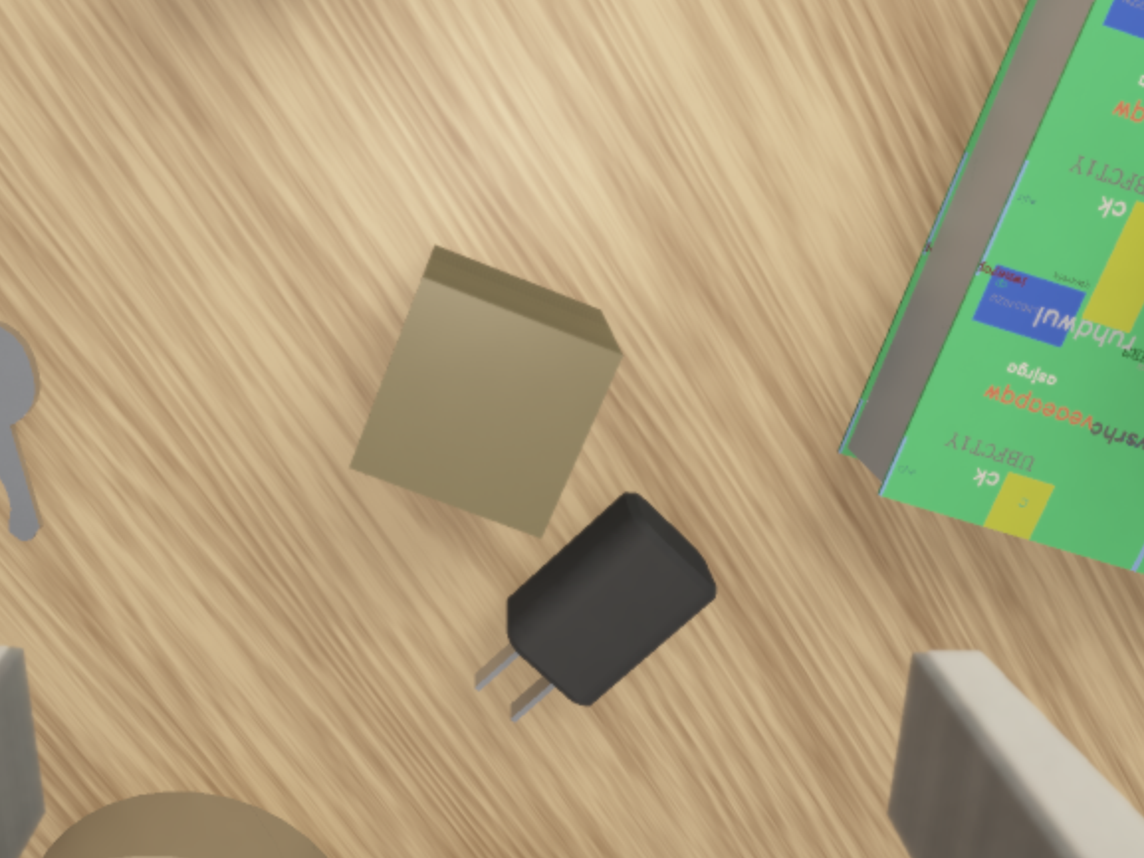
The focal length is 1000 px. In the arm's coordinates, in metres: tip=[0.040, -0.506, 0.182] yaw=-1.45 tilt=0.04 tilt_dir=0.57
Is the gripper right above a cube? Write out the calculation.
Cube: pixel (488, 393)
Where the gripper would land: (482, 380)
Gap right in the image ~ 0.001 m
Gap up in the image ~ -0.002 m
Image right, in the arm's axes = (cos(yaw), sin(yaw)) = (cos(-1.45), sin(-1.45)) = (0.121, -0.993)
Image up, in the arm's axes = (-sin(yaw), cos(yaw)) = (0.993, 0.121)
Move = gap right * image right + gap up * image up = 0.001 * (0.121, -0.993) + (-0.002) * (0.993, 0.121) = (-0.002, -0.001) m
Goal = tip + move = (0.040, -0.506) + (-0.002, -0.001) = (0.038, -0.507) m
Distance to move = sqrt((-0.002)**2 + (-0.001)**2) = 0.002 m
Lined up (within 0.02 m)? 0.002 < 0.02, so yes
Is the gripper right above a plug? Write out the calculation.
Plug: pixel (601, 605)
Where the gripper would land: (482, 380)
Gap right in the image ~ 0.028 m
Gap up in the image ~ -0.060 m
Image right, in the arm's axes = (cos(yaw), sin(yaw)) = (cos(-1.45), sin(-1.45)) = (0.121, -0.993)
Image up, in the arm's axes = (-sin(yaw), cos(yaw)) = (0.993, 0.121)
Move = gap right * image right + gap up * image up = 0.028 * (0.121, -0.993) + (-0.060) * (0.993, 0.121) = (-0.056, -0.035) m
Goal = tip + move = (0.040, -0.506) + (-0.056, -0.035) = (-0.016, -0.541) m
Distance to move = sqrt((-0.056)**2 + (-0.035)**2) = 0.066 m
Lined up (within 0.02 m)? 0.066 >= 0.02, so no
